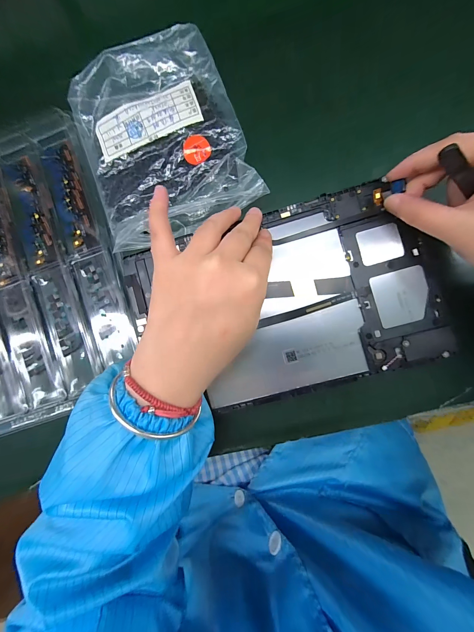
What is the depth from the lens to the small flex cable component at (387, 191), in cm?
19.8
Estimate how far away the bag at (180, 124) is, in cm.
23.9
